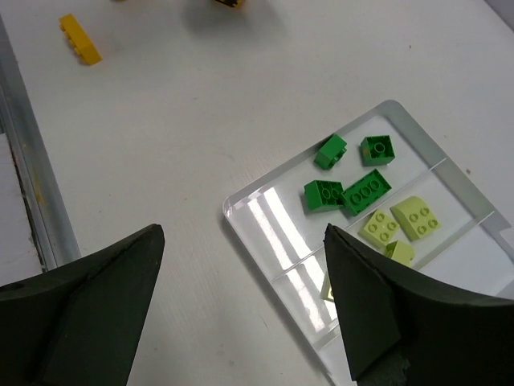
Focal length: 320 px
which is closer to the gripper's fingertips, the dark green lego at column 377, row 150 or the pale yellow-green lego at column 381, row 228? give the object's name.
Answer: The pale yellow-green lego
Euclidean distance to the gripper's fingertips: which is smaller, that of the small pale green brick at column 398, row 251 or that of the orange-yellow lego at column 83, row 46? Name the object.
Answer: The small pale green brick
